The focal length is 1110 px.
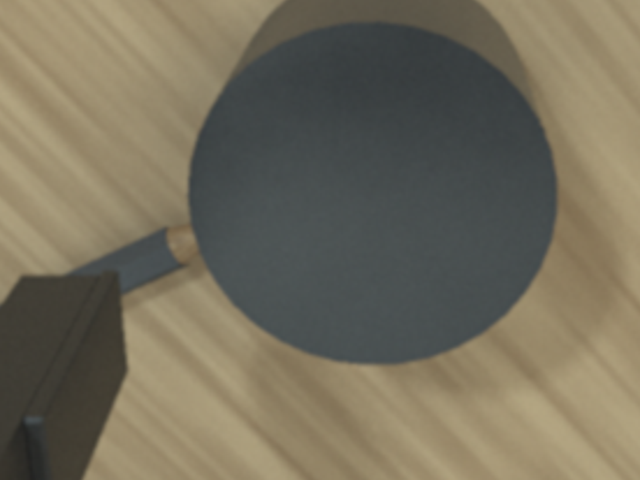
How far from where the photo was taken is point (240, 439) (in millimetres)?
229

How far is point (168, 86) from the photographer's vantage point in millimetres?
200

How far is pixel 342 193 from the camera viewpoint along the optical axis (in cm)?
15.9

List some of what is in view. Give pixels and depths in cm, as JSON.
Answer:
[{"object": "cylinder", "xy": [374, 172], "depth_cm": 15.8}]

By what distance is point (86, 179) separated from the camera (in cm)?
20.9

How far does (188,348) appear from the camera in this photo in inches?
8.73
